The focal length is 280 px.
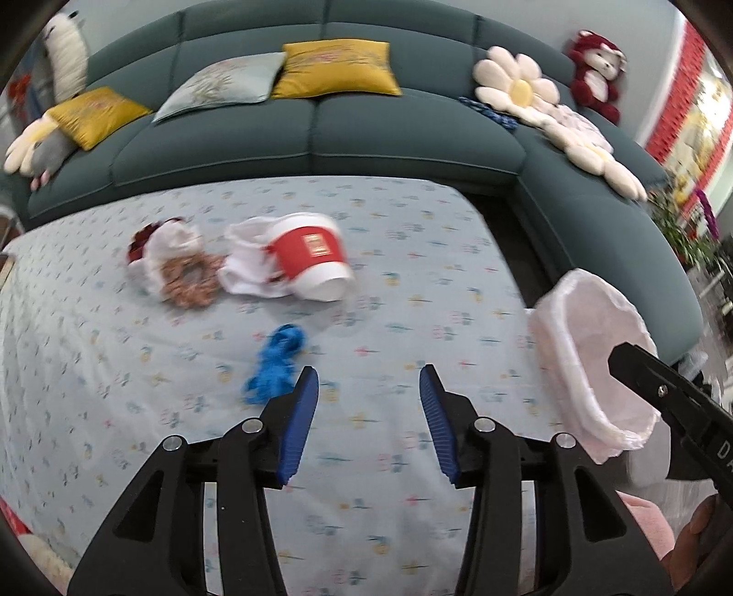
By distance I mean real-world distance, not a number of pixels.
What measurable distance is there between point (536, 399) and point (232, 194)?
0.472 m

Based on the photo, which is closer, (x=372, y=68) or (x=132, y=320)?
(x=132, y=320)

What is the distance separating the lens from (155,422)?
0.602 feet

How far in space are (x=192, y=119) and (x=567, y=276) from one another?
1028 millimetres

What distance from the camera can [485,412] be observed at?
0.227 meters

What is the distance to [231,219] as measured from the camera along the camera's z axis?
33.4 cm

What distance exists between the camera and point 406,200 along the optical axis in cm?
38.9

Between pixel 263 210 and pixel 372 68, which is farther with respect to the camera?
pixel 372 68

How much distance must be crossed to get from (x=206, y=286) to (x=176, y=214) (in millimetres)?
181

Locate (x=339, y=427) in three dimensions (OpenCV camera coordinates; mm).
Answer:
(-23, 105, 210)

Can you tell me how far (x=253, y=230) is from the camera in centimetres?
27.6

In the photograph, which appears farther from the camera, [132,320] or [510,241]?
[510,241]

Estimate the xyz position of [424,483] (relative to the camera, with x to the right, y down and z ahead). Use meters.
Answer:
(0.046, 0.150, 0.189)

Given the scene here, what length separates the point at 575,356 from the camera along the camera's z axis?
0.724 ft

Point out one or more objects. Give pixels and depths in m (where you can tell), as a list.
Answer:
- teal corner sofa [321, 119]: 0.691 m
- red plush bear [596, 68]
- blue crumpled scrap [275, 362]: 0.210 m
- red-and-white paper cup [316, 256]: 0.247 m

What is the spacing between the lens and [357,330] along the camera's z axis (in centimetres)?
26.4

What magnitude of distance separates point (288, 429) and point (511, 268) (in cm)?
107.3

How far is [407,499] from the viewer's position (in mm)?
180
